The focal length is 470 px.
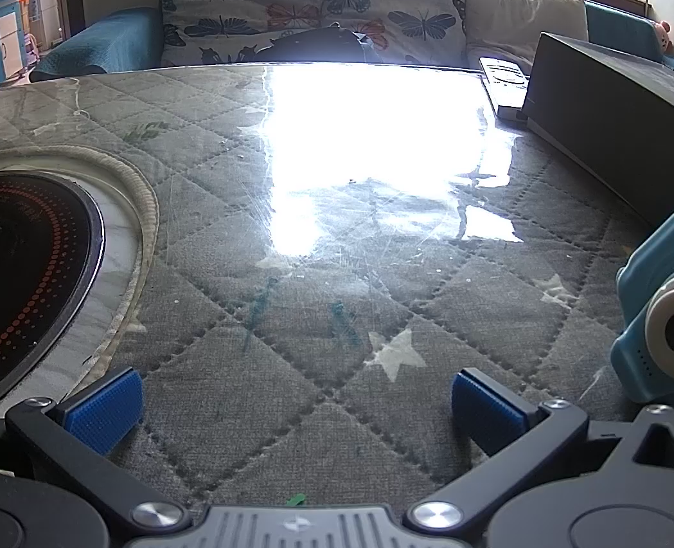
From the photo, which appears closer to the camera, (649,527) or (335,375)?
(649,527)

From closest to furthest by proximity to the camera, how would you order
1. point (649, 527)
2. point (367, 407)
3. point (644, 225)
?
point (649, 527), point (367, 407), point (644, 225)

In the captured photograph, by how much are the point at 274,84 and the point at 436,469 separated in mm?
391

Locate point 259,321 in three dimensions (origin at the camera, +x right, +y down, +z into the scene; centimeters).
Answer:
(-3.1, 2.0, 19.3)

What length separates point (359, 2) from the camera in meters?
1.618

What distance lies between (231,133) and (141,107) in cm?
11.3

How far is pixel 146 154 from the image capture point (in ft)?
1.015

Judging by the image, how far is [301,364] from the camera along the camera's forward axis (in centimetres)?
17.7

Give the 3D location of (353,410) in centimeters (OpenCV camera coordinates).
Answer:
(0.6, 4.7, 16.2)

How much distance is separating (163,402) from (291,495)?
57 mm

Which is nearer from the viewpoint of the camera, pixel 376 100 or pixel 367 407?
pixel 367 407

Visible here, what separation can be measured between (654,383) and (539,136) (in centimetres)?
28.5

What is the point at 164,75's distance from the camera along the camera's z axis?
1.491 ft

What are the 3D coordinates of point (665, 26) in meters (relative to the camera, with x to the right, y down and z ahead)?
(1.910, -1.363, 1.966)

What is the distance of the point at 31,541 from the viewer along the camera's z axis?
0.045m

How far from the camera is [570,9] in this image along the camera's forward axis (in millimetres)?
1749

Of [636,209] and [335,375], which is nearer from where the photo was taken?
[335,375]

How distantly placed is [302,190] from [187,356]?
13.6cm

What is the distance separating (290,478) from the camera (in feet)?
0.459

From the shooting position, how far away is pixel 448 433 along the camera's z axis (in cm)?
15.6

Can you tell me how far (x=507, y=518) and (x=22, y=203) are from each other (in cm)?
31.6

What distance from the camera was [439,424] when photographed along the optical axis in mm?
159

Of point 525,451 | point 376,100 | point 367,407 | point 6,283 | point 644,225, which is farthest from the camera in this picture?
point 376,100
